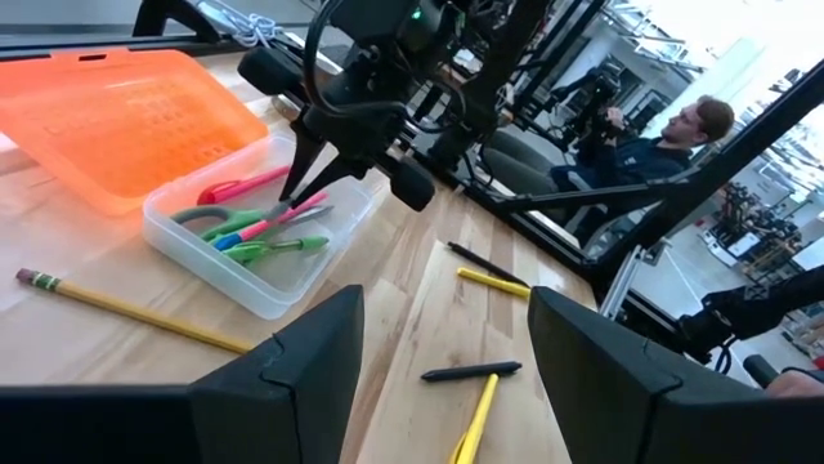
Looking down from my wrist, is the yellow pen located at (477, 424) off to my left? No
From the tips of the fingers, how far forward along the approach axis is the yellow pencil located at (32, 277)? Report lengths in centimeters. Looks like 12 centimeters.
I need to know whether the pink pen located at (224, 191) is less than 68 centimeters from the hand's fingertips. Yes
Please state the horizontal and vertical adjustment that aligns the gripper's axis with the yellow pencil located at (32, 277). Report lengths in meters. You'd move 0.24 meters to the left and 0.05 meters down.
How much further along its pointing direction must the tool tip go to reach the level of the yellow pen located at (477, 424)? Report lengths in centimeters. Something like 18 centimeters.
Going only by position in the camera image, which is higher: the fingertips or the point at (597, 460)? In the camera image, the fingertips appear higher than the point at (597, 460).
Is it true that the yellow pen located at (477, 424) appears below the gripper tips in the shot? Yes.
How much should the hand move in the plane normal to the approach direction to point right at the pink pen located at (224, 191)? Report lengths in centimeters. The in-plane displacement from the gripper axis to the pink pen located at (224, 191) amounts to 19 centimeters to the left and 4 centimeters down.
